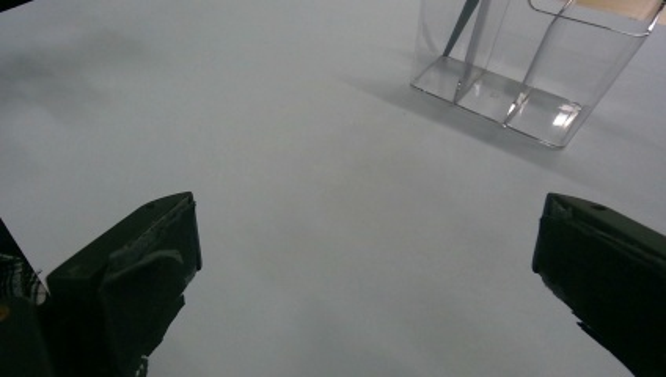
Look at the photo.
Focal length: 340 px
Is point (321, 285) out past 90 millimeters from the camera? yes
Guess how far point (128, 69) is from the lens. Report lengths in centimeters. about 33.2 centimeters
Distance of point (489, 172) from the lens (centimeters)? about 23.1 centimeters
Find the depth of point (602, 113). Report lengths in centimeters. about 25.7 centimeters
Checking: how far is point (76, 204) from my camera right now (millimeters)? about 238 millimeters
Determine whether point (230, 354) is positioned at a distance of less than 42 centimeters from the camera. yes
